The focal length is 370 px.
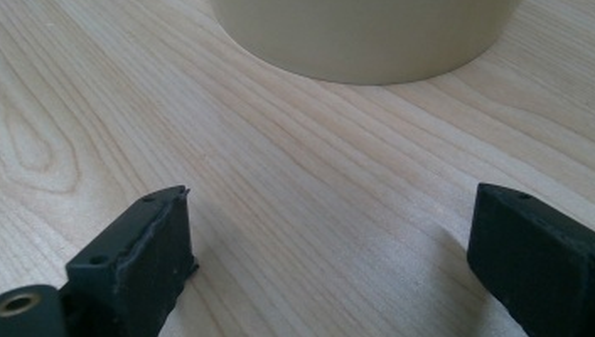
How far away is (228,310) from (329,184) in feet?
0.155

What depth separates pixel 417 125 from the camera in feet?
0.416

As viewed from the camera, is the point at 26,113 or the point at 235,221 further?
the point at 26,113

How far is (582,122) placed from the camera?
127 millimetres

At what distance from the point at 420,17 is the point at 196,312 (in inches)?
4.22

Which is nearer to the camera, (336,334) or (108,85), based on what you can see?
(336,334)

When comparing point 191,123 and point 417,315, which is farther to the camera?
point 191,123

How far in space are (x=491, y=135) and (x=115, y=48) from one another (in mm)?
146

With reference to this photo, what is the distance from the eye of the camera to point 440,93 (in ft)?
0.441

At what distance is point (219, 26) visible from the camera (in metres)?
0.154

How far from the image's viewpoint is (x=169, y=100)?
13.3 centimetres

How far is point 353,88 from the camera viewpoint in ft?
0.446

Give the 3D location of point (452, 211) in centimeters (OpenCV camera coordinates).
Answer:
(4.7, 1.3, 11.0)

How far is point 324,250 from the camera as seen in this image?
10.4 centimetres

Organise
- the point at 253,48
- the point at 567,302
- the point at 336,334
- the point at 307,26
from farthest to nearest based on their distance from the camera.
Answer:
the point at 253,48
the point at 307,26
the point at 336,334
the point at 567,302

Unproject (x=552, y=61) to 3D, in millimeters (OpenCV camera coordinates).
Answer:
(99, -42, 142)

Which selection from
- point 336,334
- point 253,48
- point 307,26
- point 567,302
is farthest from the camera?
point 253,48

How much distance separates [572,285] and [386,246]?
0.048 metres

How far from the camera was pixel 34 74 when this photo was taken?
0.461 ft

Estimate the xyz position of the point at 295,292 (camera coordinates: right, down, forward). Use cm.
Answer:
(0.0, 3.3, 9.8)

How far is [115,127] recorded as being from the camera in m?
0.127

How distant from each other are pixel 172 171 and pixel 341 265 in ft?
0.200

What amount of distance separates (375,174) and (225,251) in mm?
52
